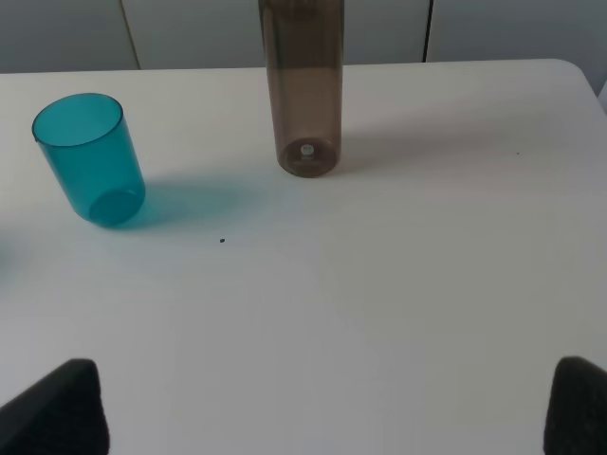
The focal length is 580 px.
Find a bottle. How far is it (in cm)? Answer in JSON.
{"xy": [301, 90], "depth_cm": 45.0}
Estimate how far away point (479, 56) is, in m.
0.78
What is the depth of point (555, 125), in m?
0.57
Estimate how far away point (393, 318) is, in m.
0.42
